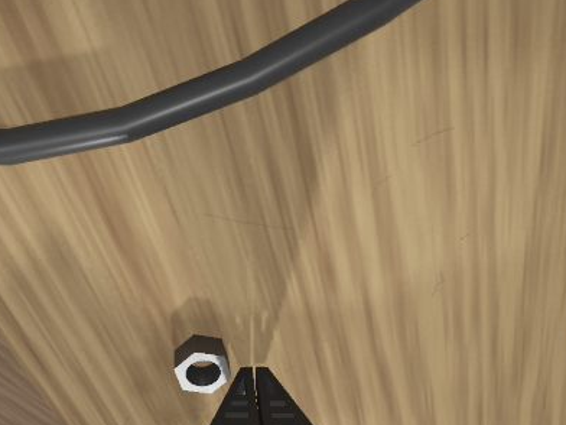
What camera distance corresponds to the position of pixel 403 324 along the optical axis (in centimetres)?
12.2

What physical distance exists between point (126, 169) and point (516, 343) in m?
0.12

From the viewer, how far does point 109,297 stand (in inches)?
3.92

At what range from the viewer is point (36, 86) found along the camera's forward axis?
3.04 inches

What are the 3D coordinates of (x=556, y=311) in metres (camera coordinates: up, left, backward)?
(-0.027, -0.072, -0.131)

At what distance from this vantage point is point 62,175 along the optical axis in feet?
0.28

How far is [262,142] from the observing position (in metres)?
0.09

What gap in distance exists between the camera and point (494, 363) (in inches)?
5.35

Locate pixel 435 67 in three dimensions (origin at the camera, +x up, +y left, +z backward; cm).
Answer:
(2.8, -2.9, -9.3)

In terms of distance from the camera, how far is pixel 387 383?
13.1cm

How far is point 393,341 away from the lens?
124mm

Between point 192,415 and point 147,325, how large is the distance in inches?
1.38
